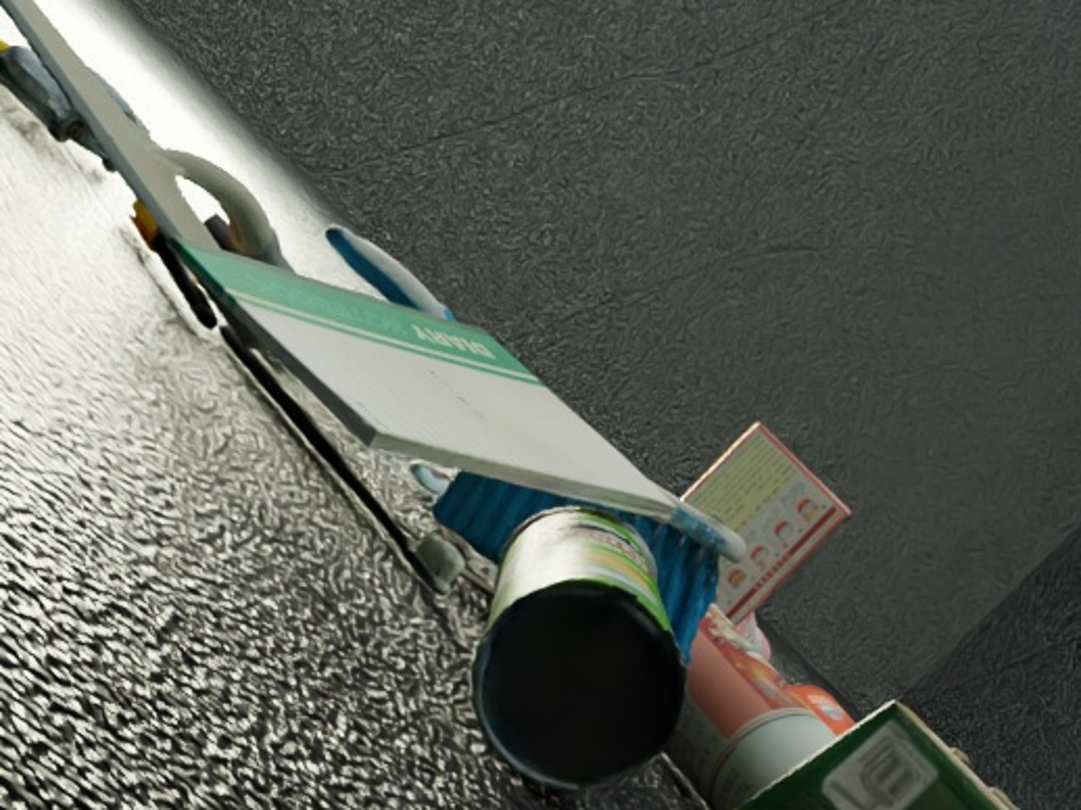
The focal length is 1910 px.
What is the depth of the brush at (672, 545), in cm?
95.9
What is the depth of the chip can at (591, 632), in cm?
72.7
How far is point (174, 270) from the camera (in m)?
0.88
